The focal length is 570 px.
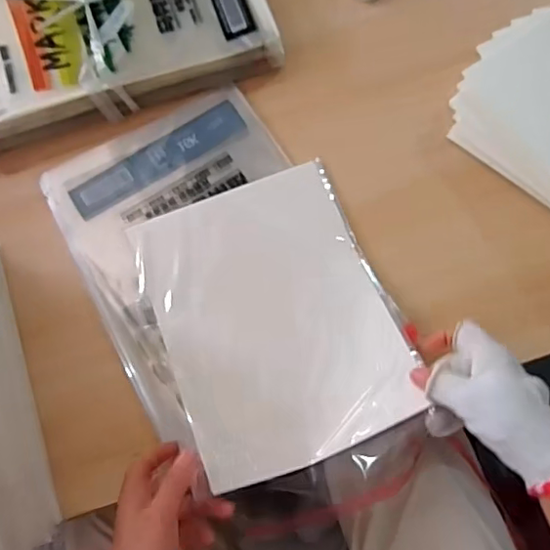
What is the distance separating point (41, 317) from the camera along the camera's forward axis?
1.763ft

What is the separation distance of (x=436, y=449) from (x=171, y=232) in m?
0.334

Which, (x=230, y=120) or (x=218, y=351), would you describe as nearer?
(x=218, y=351)

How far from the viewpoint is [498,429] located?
0.391m

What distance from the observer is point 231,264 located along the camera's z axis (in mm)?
535

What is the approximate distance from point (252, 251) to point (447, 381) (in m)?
0.219

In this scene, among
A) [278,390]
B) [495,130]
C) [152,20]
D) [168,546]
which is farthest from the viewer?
[152,20]

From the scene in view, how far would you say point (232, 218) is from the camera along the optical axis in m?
0.552

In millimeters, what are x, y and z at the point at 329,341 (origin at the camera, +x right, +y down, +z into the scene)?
(48, 60, 496)

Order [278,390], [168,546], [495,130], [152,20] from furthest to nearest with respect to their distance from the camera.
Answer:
[152,20], [495,130], [278,390], [168,546]

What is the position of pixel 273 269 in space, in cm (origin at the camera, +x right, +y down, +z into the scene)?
(-0.2, -0.4, 53.2)

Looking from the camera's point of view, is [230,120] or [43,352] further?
[230,120]

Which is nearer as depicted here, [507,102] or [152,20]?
[507,102]

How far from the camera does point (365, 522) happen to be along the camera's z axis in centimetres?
56.1

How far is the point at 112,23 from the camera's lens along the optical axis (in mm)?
585

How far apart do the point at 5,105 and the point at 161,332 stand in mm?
271

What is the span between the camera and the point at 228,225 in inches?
21.63

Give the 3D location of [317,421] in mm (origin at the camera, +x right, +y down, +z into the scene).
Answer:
(36, 123, 461)

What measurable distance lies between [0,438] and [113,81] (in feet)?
1.115

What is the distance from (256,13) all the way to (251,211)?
19.6 centimetres

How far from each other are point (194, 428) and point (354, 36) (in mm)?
435

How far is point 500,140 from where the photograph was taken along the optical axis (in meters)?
0.535

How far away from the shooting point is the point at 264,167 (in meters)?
0.570
